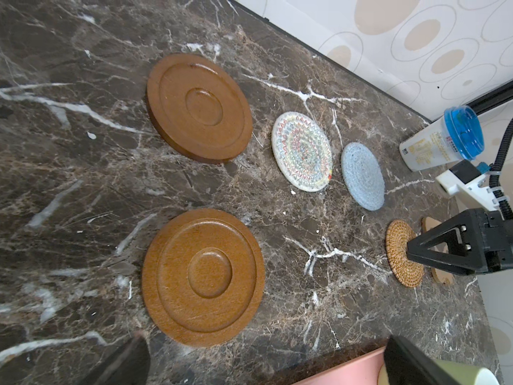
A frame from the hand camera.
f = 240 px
The grey-blue coaster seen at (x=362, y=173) is positioned to the gripper's right.
Aligning the TCP with the brown disc seen at (x=203, y=270) requires a shift to the left.
Depth-wise, along the approach, the brown disc seen at (x=203, y=270) lies in front of the fingers by 0.108 m.
